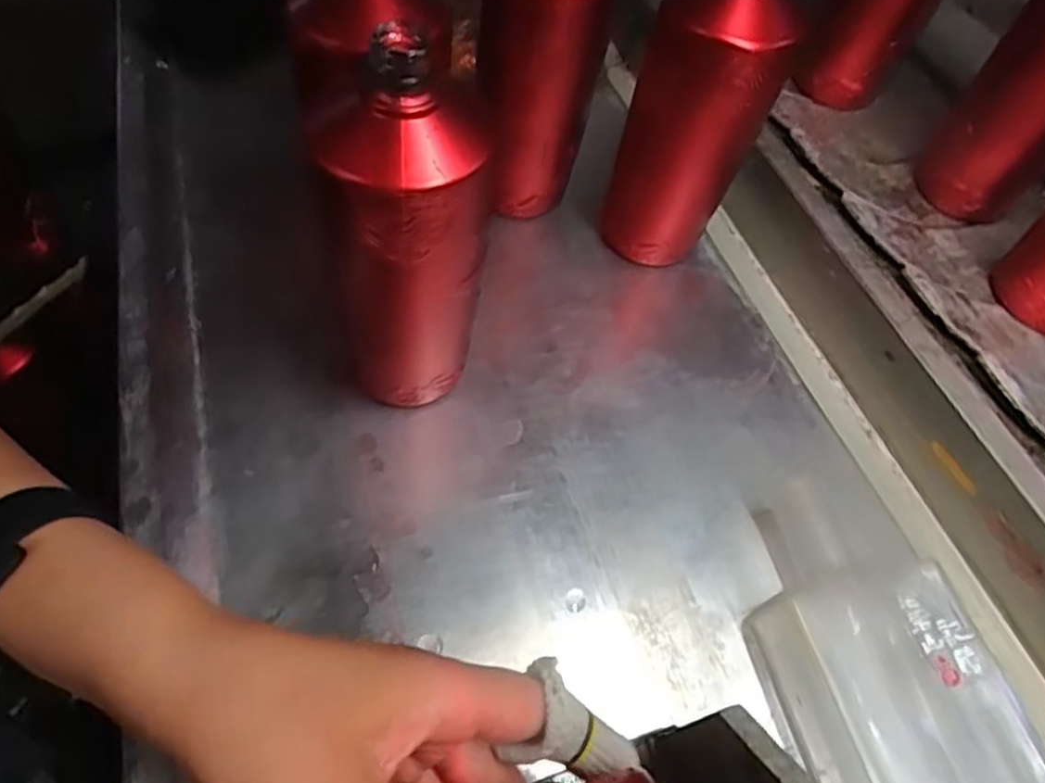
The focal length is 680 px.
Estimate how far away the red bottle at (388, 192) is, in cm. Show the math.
Edge pixels: (376, 28), (446, 395)
Real size ≈ 19.5 cm
Size in pixels = sqrt((446 - 376)^2 + (395 - 28)^2) = 374 px
Distance = focal length * real size / size in pixels = 680 * 19.5 / 374 = 35.5 cm
